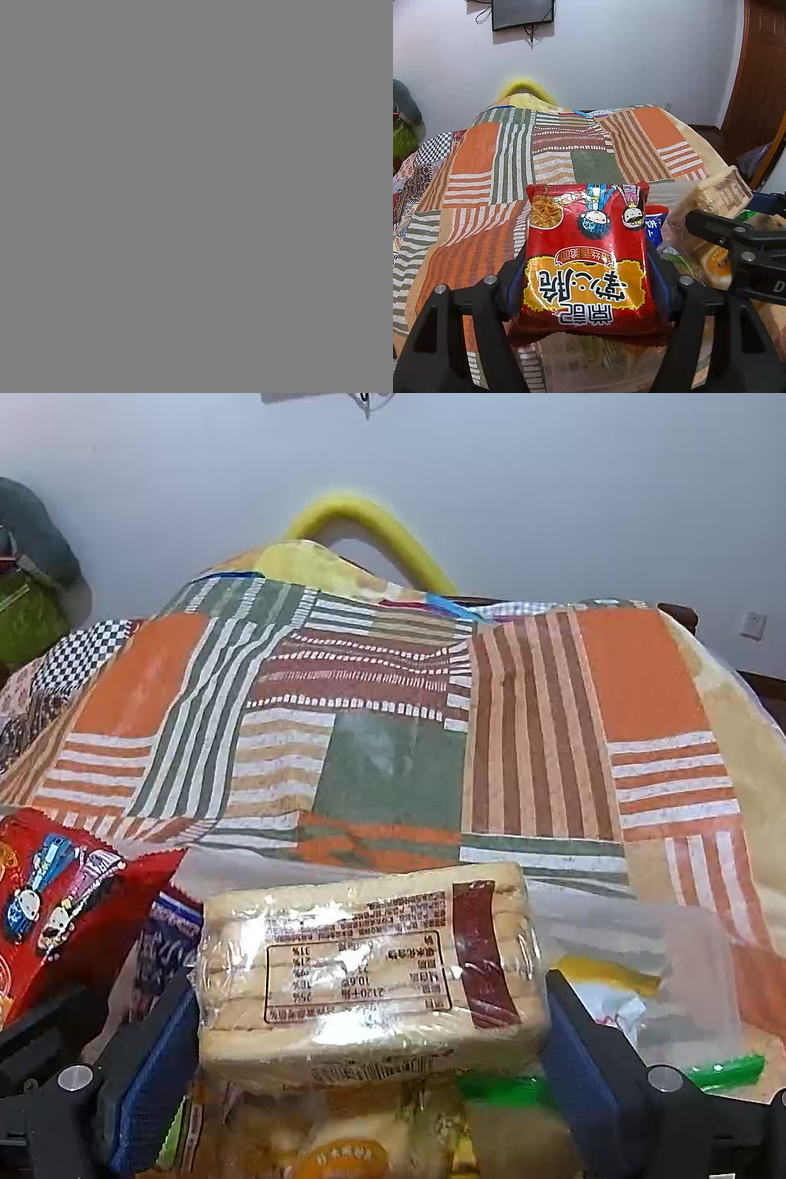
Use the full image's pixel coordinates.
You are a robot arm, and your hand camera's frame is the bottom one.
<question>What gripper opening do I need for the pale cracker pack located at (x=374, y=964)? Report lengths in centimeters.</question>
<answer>It's about 4.1 cm across.</answer>
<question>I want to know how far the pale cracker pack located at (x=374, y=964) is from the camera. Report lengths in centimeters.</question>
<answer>The camera is 9.4 cm from the pale cracker pack located at (x=374, y=964).</answer>
